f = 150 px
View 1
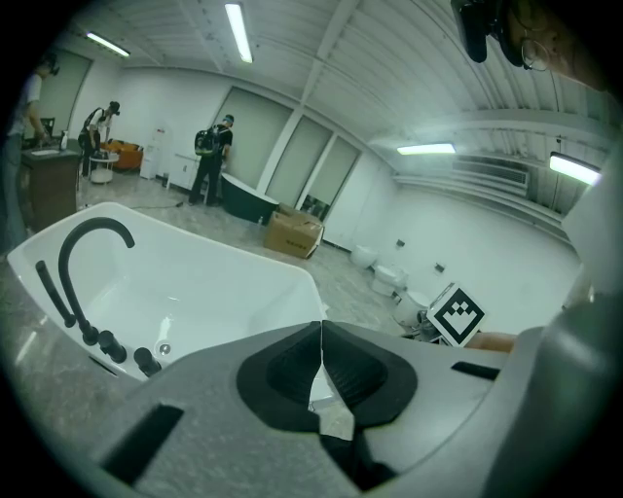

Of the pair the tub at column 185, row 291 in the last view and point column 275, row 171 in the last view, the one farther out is point column 275, row 171 in the last view.
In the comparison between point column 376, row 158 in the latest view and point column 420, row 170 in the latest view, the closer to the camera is point column 420, row 170 in the latest view.
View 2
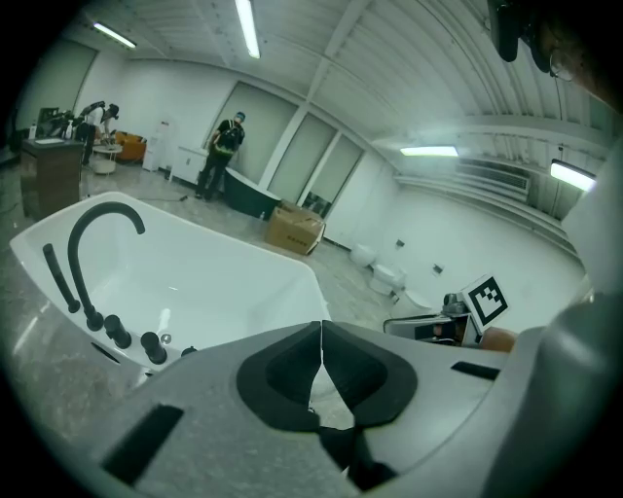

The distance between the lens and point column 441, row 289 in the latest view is 7 ft.
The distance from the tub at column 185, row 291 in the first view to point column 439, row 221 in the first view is 13 ft.
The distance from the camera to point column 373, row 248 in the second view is 13 ft.
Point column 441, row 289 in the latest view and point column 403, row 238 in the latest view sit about 5 ft from each other.
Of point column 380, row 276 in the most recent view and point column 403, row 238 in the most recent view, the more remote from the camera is point column 403, row 238 in the most recent view.
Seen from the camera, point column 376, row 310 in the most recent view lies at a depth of 7 ft.
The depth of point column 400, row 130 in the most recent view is 7 ft.
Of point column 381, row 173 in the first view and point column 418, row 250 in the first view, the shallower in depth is point column 418, row 250 in the first view.
